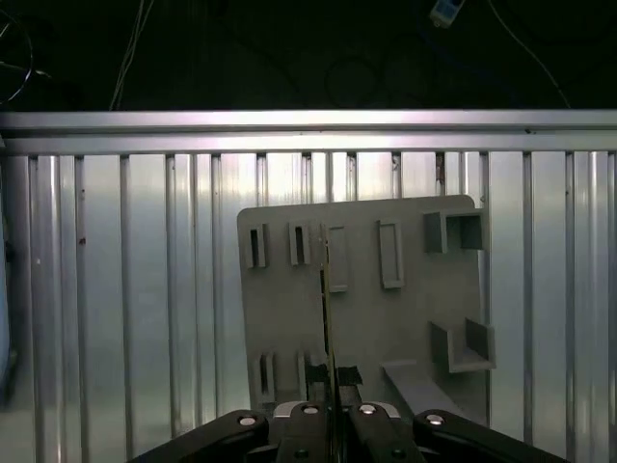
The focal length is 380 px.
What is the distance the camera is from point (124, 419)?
1.093 feet

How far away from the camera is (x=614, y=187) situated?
0.346 m

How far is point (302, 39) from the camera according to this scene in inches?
45.26

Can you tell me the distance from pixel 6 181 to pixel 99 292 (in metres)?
0.125

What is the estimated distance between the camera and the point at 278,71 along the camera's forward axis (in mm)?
1152

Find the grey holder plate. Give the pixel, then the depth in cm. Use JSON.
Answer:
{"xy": [406, 318], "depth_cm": 33.1}

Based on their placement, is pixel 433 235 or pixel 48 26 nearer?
pixel 433 235

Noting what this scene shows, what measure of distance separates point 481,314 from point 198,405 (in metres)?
0.267

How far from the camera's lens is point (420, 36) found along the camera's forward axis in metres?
1.162

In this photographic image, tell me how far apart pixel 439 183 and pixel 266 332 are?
202 mm

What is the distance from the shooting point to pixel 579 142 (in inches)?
13.47

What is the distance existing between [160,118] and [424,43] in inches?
42.61

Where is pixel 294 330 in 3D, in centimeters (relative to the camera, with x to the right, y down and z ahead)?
(-1.2, 8.1, 32.8)

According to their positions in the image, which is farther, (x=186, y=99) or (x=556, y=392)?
(x=186, y=99)

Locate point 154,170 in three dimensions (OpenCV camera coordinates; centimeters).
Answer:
(-13.5, -5.8, 33.3)

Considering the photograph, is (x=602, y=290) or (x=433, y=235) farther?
(x=602, y=290)

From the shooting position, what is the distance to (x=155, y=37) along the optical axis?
1144 mm

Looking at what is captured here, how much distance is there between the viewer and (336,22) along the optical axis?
115.0 centimetres

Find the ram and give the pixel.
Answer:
(326, 288)
